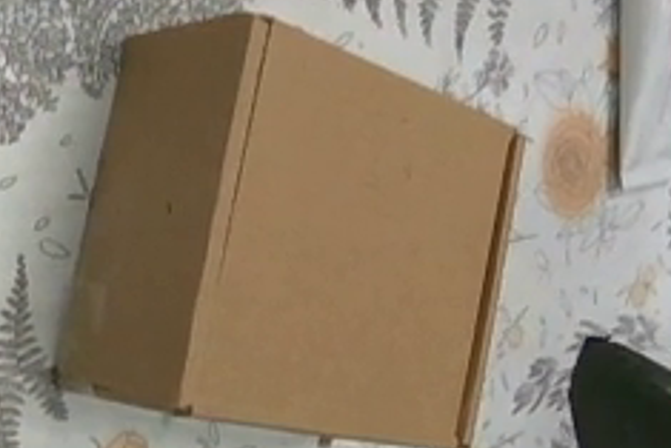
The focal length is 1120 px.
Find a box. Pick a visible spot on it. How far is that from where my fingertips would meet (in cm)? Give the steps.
Where the fingertips would meet: pixel (247, 362), depth ≈ 14.9 cm
Box: pixel (295, 238), depth ≈ 29.1 cm
Ahead = object depth - fingertip depth = 29.1 - 14.9 = 14.2 cm
Right of the fingertips ≈ 1.1 cm
Down from the fingertips ≈ -1.5 cm
Straight-line distance = √(ahead² + right² + down²) = √(14.2² + 1.1² + (-1.5)²) = 14.3 cm
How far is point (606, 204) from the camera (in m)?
0.48
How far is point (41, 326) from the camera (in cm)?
31.3
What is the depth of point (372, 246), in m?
0.31
